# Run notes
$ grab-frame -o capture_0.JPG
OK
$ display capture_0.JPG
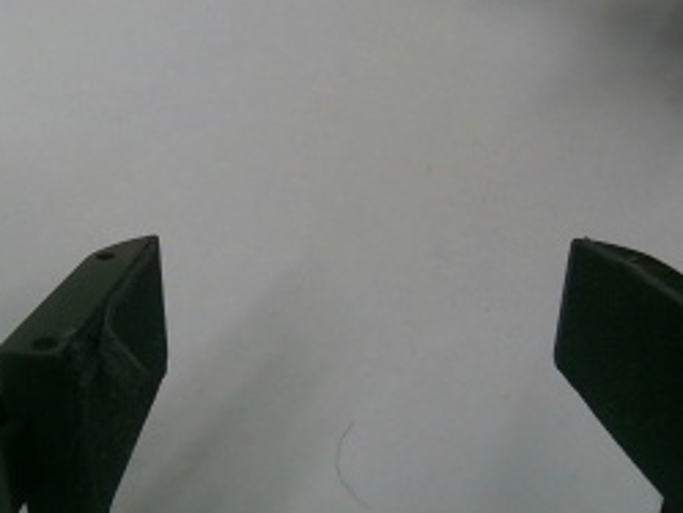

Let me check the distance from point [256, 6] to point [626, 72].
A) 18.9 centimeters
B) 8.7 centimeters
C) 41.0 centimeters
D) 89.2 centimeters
A)
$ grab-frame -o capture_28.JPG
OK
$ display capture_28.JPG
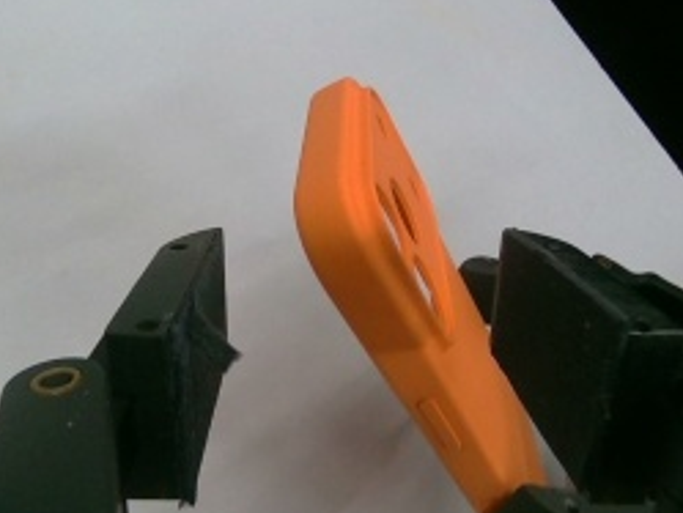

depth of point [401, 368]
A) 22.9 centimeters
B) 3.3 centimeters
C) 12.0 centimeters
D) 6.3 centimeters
C)
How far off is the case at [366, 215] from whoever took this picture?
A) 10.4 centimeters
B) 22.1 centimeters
A)
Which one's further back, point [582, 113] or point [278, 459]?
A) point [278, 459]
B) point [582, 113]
B)
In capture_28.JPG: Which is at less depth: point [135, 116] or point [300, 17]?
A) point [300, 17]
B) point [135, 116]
B)
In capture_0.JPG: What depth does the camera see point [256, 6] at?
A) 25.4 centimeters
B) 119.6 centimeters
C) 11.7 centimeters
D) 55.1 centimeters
A)
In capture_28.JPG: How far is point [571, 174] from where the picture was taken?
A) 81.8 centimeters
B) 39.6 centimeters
B)
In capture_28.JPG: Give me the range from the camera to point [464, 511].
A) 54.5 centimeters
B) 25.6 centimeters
B)
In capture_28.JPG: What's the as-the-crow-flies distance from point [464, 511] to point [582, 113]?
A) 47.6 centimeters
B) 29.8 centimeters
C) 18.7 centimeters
B)
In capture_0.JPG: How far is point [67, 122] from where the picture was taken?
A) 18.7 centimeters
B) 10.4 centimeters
A)
